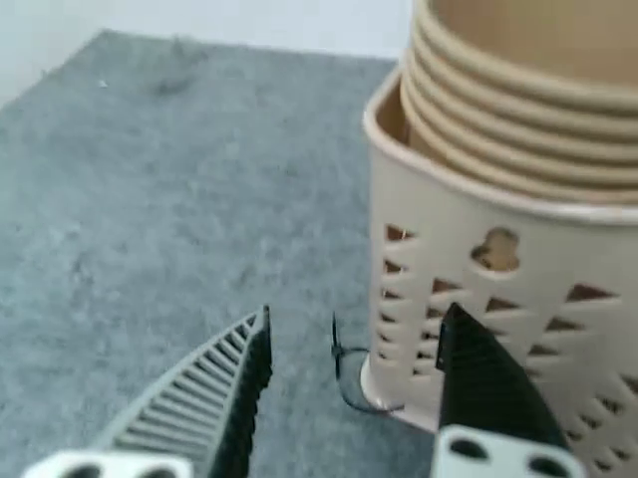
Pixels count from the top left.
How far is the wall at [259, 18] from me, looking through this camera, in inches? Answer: 19 inches.
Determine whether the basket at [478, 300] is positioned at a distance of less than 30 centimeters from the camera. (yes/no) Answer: Yes.
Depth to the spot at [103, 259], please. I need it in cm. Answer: 28 centimeters.
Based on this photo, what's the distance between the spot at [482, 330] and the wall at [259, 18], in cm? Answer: 47 centimeters.
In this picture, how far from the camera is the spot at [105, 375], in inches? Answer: 9 inches.
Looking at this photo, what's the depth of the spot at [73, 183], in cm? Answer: 33 centimeters.
